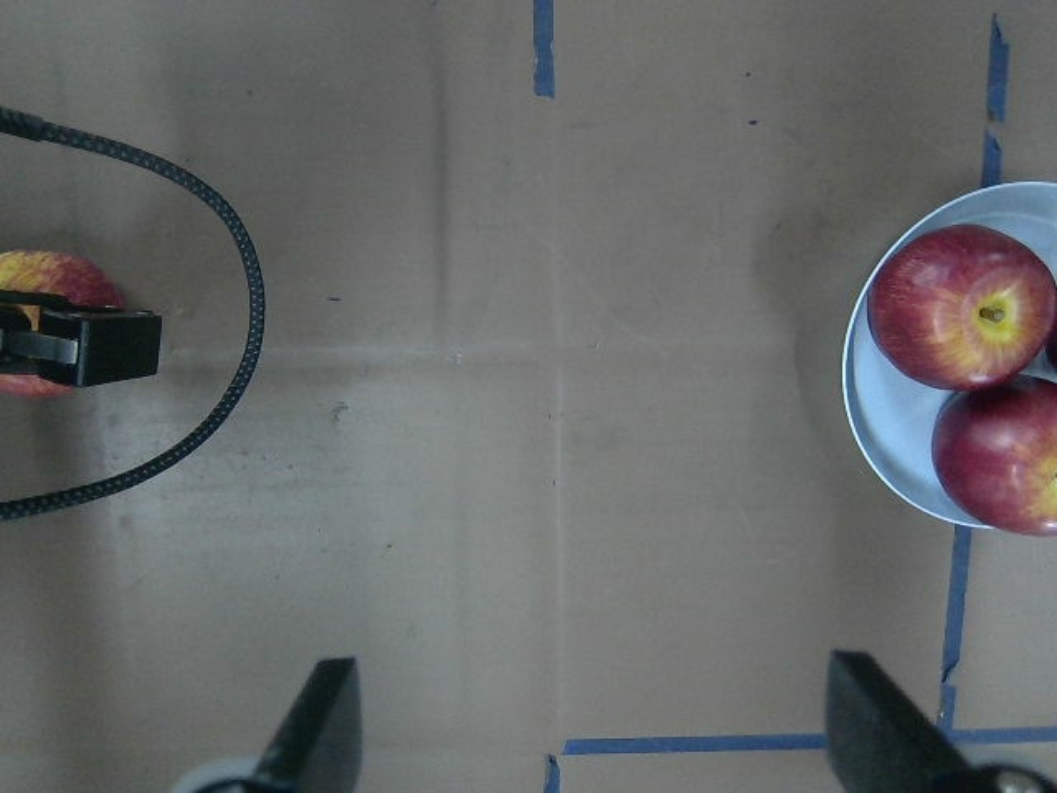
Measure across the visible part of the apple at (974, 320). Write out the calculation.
Actual size ≈ 7.6 cm
Endpoints: (903, 248), (1022, 368)
Apparent size = sqrt((1022 - 903)^2 + (368 - 248)^2) = 169 px
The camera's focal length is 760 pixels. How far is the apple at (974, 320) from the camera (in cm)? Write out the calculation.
Distance from the camera = focal length * actual size / apparent size = 760 * 7.6 / 169 = 34.2 cm
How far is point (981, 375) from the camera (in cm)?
34.8
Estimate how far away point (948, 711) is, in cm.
45.4
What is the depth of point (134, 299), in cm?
40.6
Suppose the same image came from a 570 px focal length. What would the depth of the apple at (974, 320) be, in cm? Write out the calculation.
Distance from the camera = focal length * actual size / apparent size = 570 * 7.6 / 169 = 25.6 cm
